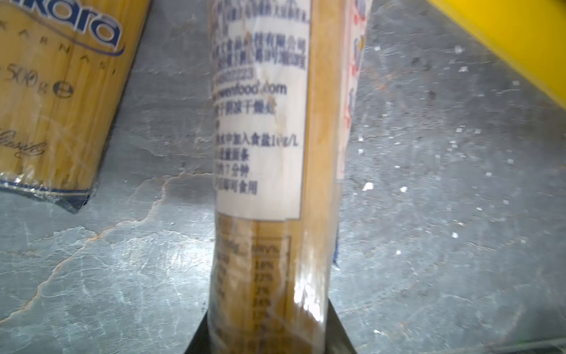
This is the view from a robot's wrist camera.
Query: Which is farther from the spot the photo was taken from, point x=166, y=128 or the top packet at x=263, y=130?
Result: point x=166, y=128
Query: Which is farther from the spot the photo was taken from, point x=102, y=335 or point x=531, y=177?
Result: point x=531, y=177
Query: Which is farther from the spot the photo was taken from, point x=57, y=163 or point x=200, y=123?
Result: point x=200, y=123
Query: Which is farther from the spot the photo was taken from, point x=165, y=270 or point x=528, y=331?
Result: point x=528, y=331
Query: Distance between the top packet at x=263, y=130 and point x=57, y=163 please
(Unit: cm) Roughly is fine.
Result: 16 cm
